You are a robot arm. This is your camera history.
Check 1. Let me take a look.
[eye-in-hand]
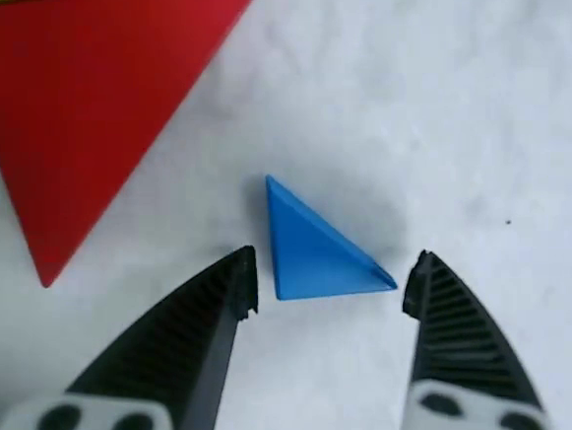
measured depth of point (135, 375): 3.4 inches.
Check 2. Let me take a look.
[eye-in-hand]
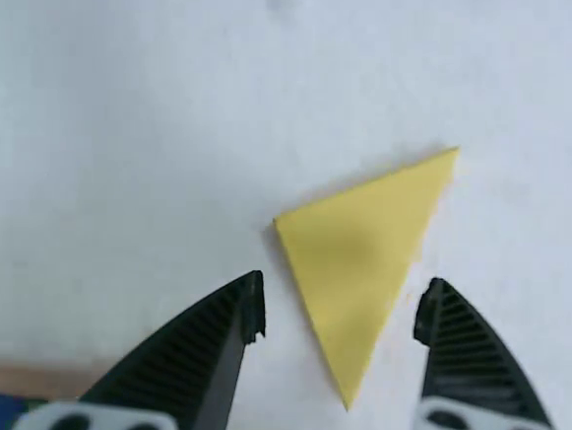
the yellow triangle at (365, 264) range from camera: 6.4 inches.
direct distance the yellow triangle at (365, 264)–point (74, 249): 4.4 inches.
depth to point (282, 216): 6.5 inches.
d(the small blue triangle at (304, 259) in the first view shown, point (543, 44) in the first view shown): 3.6 inches.
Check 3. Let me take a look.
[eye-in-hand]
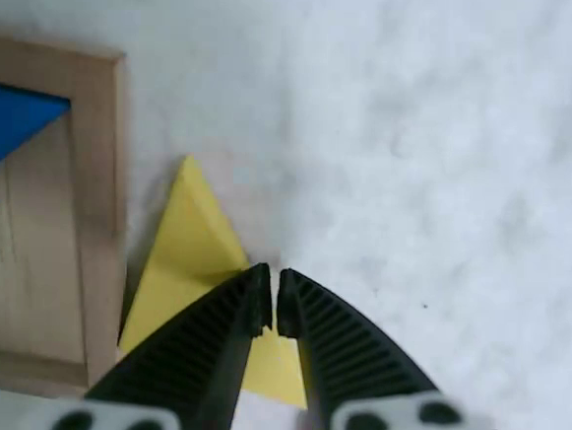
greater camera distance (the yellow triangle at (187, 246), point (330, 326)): The yellow triangle at (187, 246).
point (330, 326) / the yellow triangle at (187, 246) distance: 1.8 inches.
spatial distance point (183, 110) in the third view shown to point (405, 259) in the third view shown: 2.8 inches.
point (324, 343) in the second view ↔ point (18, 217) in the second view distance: 5.1 inches.
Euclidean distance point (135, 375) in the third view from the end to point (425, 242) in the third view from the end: 3.7 inches.
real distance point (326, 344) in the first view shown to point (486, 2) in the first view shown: 4.5 inches.
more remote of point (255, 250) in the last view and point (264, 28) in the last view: Point (255, 250) in the last view.
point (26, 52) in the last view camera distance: 3.6 inches.
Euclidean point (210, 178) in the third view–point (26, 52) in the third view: 1.9 inches.
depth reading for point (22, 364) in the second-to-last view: 6.9 inches.
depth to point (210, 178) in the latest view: 4.5 inches.
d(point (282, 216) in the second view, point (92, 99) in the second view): 3.5 inches.
